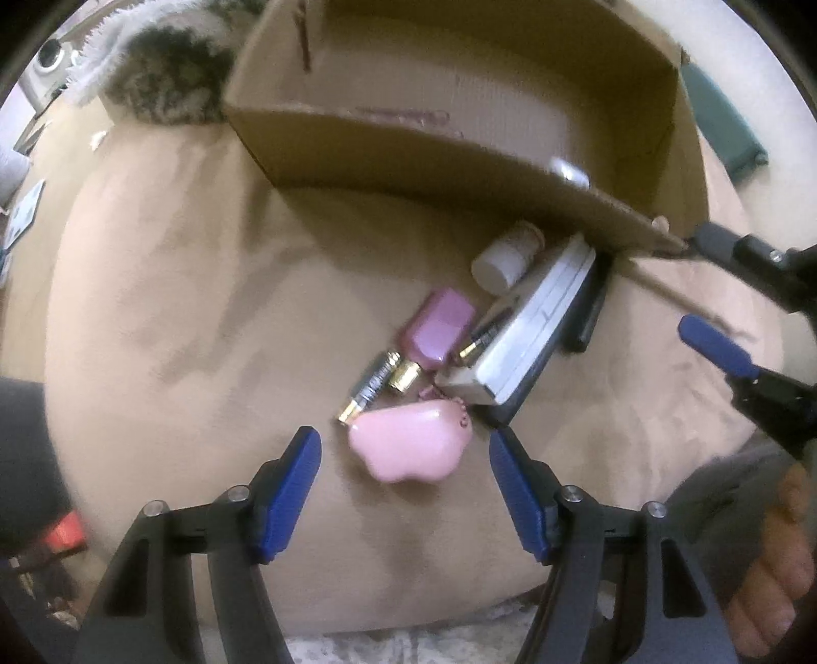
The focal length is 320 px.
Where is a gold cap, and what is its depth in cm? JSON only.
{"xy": [407, 372], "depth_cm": 14.9}
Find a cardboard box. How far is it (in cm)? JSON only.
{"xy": [452, 102], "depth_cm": 17.4}
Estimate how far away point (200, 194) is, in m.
0.144
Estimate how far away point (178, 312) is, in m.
0.133
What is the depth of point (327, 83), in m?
0.154
